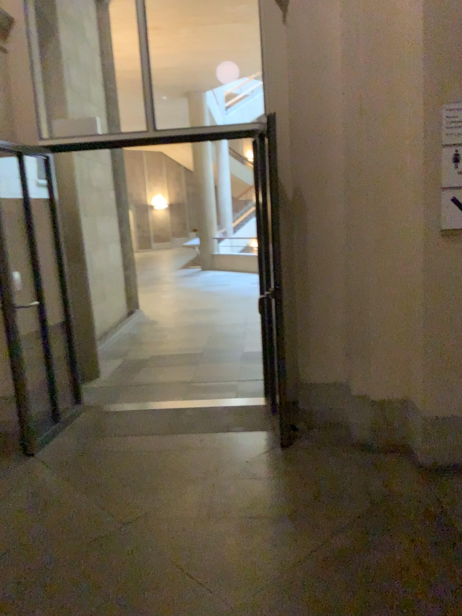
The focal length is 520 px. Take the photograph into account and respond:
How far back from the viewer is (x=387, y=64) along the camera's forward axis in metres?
2.92

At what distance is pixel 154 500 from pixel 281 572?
0.90 meters

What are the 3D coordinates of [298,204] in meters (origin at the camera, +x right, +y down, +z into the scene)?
(0.45, -0.69, 3.51)

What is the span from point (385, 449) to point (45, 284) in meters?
2.76

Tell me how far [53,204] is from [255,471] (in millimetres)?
2580

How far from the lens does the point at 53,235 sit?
4.14 meters

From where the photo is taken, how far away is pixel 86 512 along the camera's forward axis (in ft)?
9.18

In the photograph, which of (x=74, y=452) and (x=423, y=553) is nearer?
(x=423, y=553)

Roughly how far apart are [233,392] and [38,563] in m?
2.32

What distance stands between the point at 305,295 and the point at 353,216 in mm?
640

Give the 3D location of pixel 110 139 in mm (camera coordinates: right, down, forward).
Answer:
(-944, -1297, 4020)

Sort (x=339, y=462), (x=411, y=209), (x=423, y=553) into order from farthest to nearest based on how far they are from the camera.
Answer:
(x=339, y=462)
(x=411, y=209)
(x=423, y=553)

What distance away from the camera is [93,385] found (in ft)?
15.9

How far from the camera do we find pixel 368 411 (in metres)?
3.41

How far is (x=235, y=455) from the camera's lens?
3.35 metres

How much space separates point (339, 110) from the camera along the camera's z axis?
10.3 ft

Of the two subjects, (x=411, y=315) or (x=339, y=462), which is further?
(x=339, y=462)

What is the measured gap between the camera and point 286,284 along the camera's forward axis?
3576mm

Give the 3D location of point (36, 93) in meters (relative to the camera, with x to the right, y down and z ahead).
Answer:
(-1.52, -1.65, 4.02)

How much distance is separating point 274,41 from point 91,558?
11.4ft

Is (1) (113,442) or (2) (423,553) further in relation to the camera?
(1) (113,442)

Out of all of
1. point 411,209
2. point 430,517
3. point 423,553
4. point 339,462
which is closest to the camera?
point 423,553

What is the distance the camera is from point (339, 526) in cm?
252
